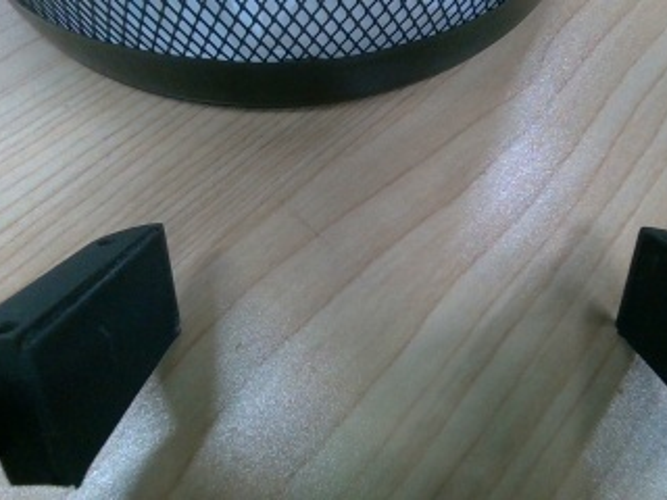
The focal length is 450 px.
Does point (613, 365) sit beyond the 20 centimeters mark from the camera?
no

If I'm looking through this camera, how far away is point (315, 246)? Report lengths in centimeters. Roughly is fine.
10 centimeters

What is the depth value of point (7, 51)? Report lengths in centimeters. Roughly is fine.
13 centimeters

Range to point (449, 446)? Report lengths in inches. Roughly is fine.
3 inches

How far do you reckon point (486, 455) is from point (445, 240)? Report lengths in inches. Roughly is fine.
2 inches

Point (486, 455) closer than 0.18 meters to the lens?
yes

